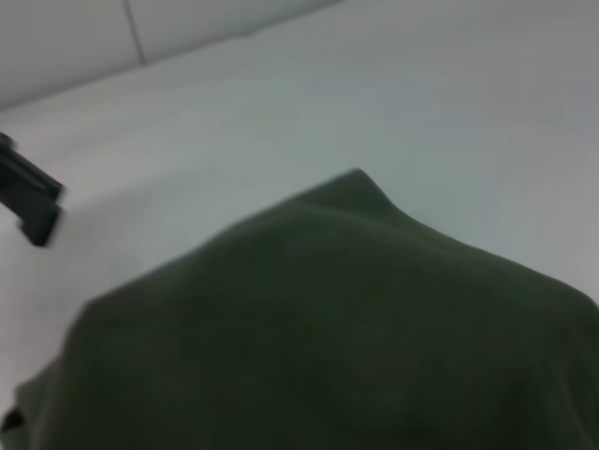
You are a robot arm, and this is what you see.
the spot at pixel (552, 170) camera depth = 424 mm
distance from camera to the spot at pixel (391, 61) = 678 mm
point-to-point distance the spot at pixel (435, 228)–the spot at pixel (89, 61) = 641 mm
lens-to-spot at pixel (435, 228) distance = 394 mm
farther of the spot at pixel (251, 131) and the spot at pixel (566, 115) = The spot at pixel (251, 131)
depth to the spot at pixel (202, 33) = 901 mm
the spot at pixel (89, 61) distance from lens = 831 mm
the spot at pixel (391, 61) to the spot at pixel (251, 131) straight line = 215 mm
